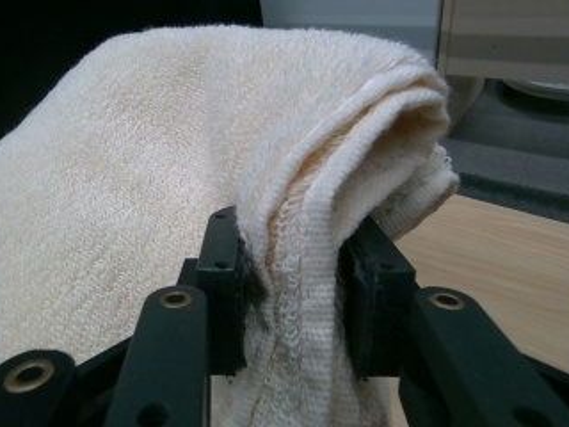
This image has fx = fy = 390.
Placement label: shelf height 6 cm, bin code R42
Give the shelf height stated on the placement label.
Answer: 6 cm
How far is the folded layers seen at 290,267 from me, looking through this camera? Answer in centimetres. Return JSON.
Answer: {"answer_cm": 7.6}
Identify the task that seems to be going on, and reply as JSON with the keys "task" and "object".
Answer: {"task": "gripping and possibly folding or moving fabric", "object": "cloth"}
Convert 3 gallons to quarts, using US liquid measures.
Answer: 12 quarts
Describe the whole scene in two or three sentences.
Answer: A cream-coloured terry cloth, probably a towel, is held between two black gripper jaws, with its stitched edges bunched together. Light wood-grain surface shows at the right, with dark grey and pale grey surfaces behind it. The upper left corner is very dark.
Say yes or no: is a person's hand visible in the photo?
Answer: No, no hand is visible.
